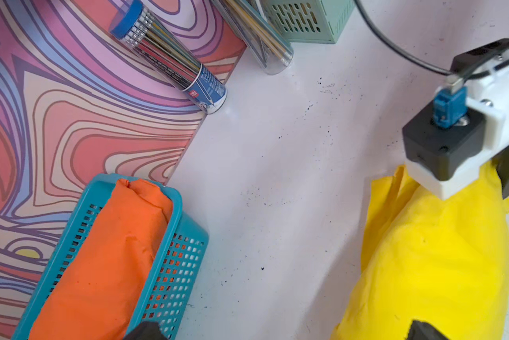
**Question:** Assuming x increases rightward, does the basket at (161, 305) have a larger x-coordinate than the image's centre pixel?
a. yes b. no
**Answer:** b

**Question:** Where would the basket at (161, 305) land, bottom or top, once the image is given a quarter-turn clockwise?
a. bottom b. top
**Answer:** b

